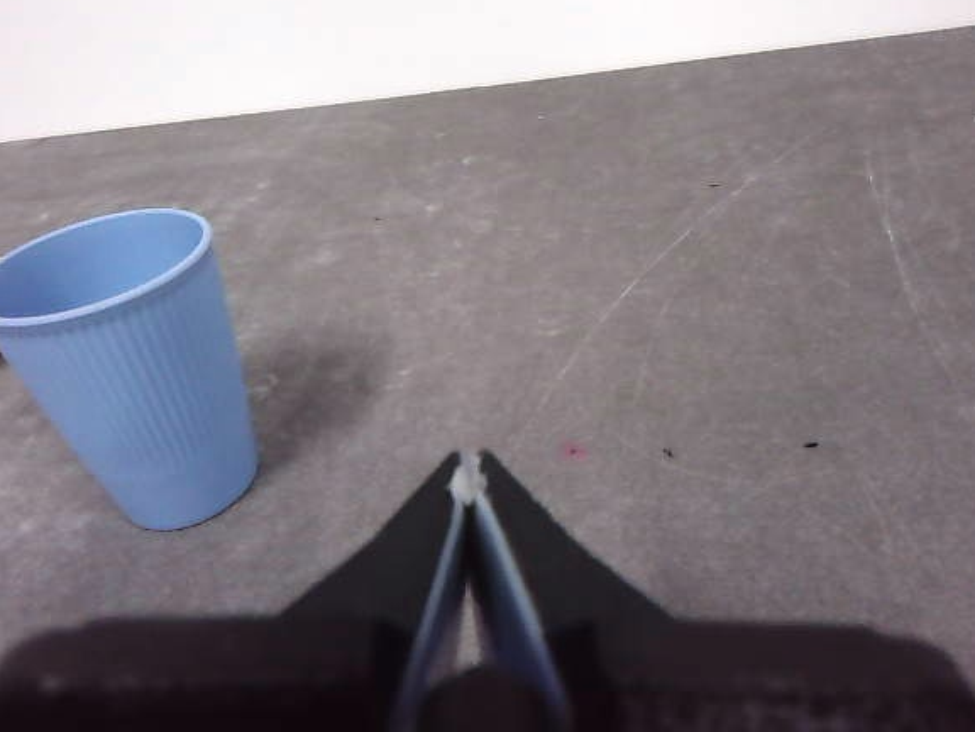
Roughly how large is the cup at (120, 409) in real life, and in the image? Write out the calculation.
True size ≈ 12.0 cm
Edges: (80, 223), (146, 527)
Apparent size = sqrt((146 - 80)^2 + (527 - 223)^2) = 311 px
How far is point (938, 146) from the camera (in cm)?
47.5
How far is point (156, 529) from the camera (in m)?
0.299
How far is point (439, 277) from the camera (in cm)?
43.5
